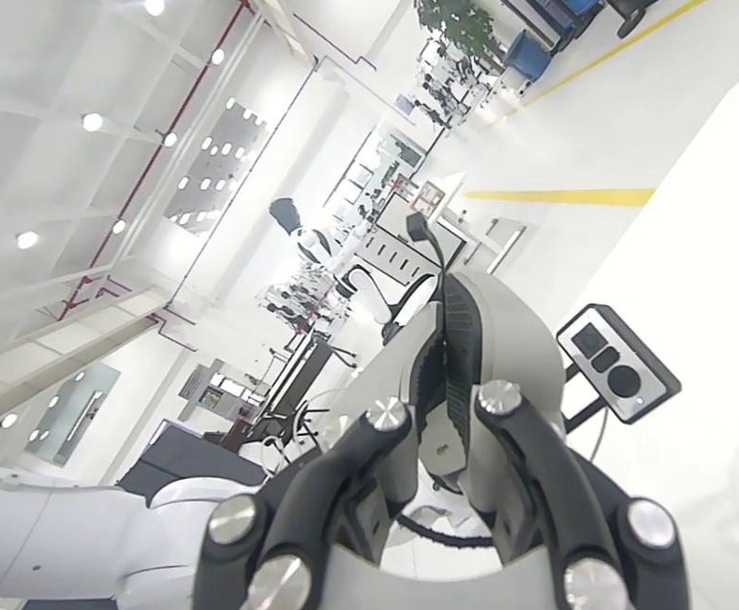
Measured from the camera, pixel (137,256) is 23.6 feet away.
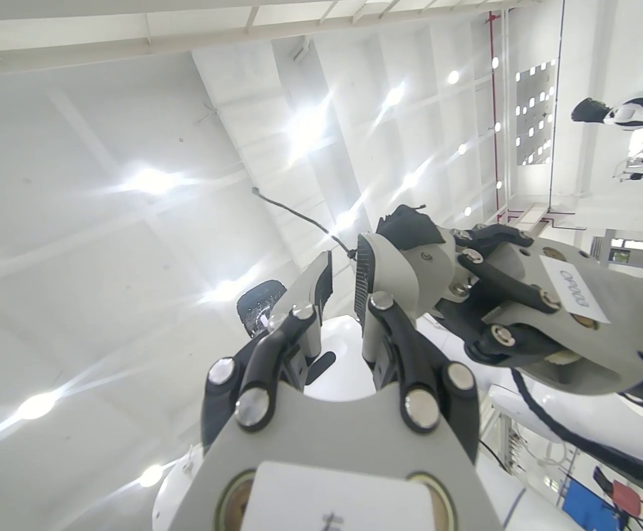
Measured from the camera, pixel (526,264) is 0.4 feet away.
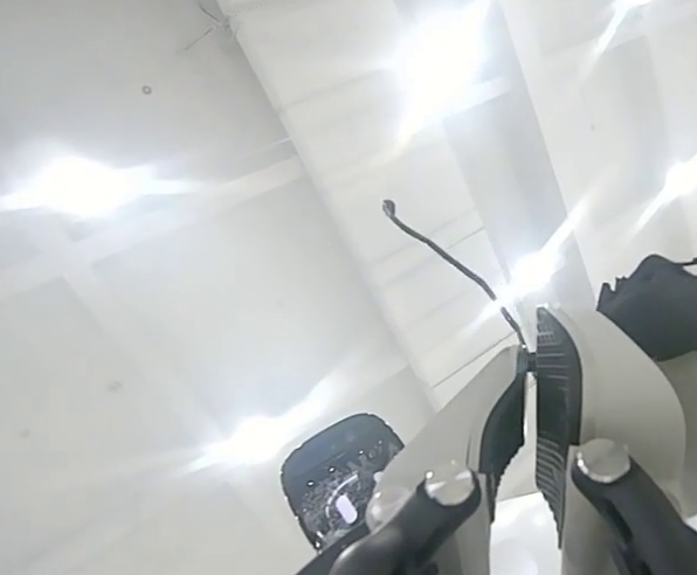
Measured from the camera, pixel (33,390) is 8.5 feet away.
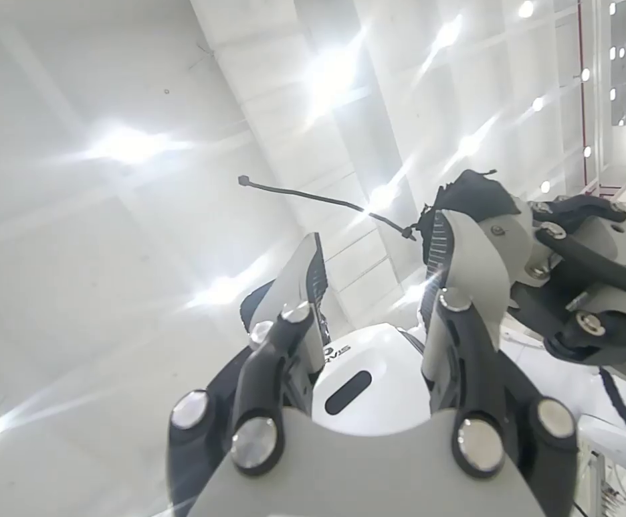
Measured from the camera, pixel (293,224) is 9.8 feet away.
